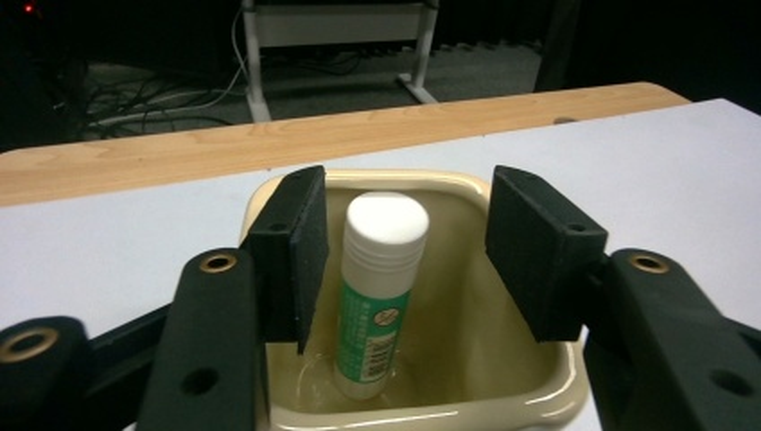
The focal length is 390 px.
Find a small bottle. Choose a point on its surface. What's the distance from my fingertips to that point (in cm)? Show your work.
Where the fingertips would meet: at (416, 237), depth ≈ 11.2 cm
Small bottle: at (386, 218), depth ≈ 12.0 cm
Forward = object depth - fingertip depth = 12.0 - 11.2 = 0.8 cm
Right of the fingertips ≈ -0.8 cm
Down from the fingertips ≈ -0.6 cm
Distance = sqrt(forward^2 + right^2 + down^2) = sqrt(0.8^2 + (-0.8)^2 + (-0.6)^2) = 1.3 cm
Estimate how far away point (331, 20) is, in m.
1.522
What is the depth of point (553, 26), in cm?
134.1
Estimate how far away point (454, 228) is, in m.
0.136
